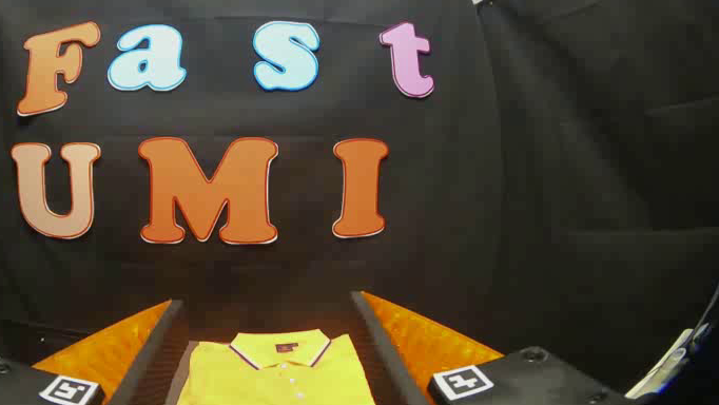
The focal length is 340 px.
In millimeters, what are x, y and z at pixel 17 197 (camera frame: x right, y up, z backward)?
(-996, -35, -627)

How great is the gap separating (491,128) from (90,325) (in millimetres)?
1579

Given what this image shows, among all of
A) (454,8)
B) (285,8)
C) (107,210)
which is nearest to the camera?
(107,210)

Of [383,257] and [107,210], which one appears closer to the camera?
[107,210]

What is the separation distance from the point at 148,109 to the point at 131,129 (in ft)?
0.268

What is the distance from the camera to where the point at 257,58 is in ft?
2.868

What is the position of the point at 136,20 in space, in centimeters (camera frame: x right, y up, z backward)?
(-64.8, 63.2, -72.0)

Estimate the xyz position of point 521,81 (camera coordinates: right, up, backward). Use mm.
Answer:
(645, 470, -1099)

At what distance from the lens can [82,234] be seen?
724 mm

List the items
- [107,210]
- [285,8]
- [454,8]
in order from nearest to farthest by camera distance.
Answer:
[107,210], [285,8], [454,8]

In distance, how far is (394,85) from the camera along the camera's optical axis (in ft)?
3.390

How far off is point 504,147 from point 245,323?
1111mm

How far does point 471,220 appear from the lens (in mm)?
1165

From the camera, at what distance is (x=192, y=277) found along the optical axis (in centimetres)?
85.8

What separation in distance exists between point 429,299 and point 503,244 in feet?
1.172

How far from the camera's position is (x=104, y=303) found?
0.769m

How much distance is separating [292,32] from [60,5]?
83.2 centimetres

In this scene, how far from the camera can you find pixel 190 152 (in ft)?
2.674

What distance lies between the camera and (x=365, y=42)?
995mm

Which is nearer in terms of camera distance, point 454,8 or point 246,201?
point 246,201

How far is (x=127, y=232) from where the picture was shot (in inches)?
30.44

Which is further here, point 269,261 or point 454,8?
point 454,8

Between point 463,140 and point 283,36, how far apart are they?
717 mm
